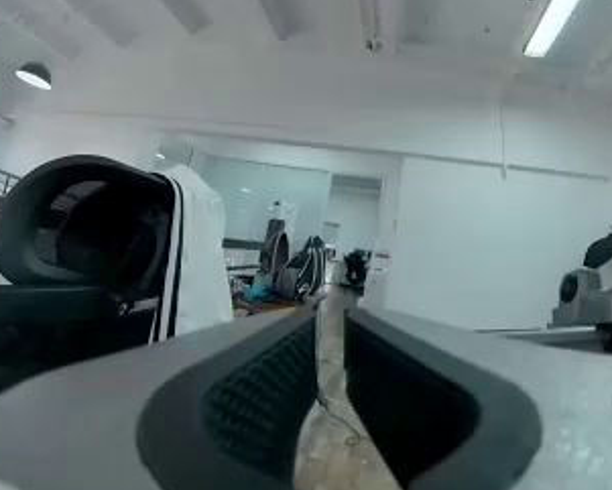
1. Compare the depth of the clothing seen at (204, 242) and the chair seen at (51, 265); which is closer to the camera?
chair
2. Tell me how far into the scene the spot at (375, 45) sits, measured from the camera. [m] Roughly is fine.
2.72
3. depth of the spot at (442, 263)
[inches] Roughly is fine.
111
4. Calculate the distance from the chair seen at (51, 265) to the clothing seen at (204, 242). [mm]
198
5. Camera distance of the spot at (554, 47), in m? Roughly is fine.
1.96
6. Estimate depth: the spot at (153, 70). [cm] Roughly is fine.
366
